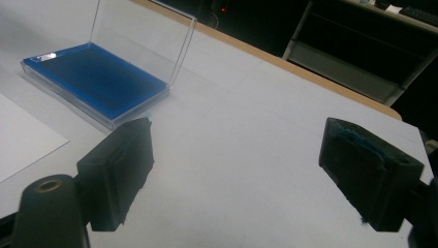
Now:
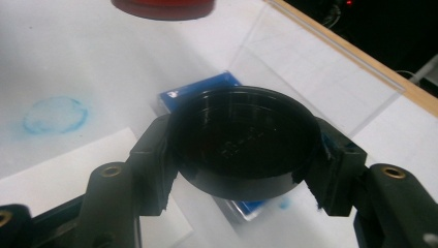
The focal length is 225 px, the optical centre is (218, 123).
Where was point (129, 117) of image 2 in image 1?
out of view
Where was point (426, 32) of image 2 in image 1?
[279, 25]
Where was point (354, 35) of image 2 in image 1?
[234, 35]
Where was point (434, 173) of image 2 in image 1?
[256, 86]
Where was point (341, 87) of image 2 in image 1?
[194, 48]
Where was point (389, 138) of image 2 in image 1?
[228, 72]
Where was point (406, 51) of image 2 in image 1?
[272, 41]
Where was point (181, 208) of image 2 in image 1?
[56, 131]
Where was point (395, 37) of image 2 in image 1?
[262, 32]
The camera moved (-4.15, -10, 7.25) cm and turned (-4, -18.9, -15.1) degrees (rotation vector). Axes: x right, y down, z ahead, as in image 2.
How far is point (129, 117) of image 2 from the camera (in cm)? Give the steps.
Match in image 1: out of view, so can't triangulate
Depth by eye ≈ 20.9 cm
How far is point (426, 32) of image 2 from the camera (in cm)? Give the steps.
Match in image 1: (279, 25)
Lens distortion: small
Corrected for the turn = (279, 25) rotated by (4, 18.9, 15.1) degrees = (407, 20)
Parallax in x = 407 − 426 = -19 px
Pixels from centre = 407 − 218 = 189 px
Depth = (focal length × move right − pixels from centre × move ahead) ÷ parallax = (225 × (-4.15) − 189 × 7.25) ÷ (-19) = (-933.75 − 1370.25) ÷ (-19) = -2304 ÷ (-19) = 121.3 cm
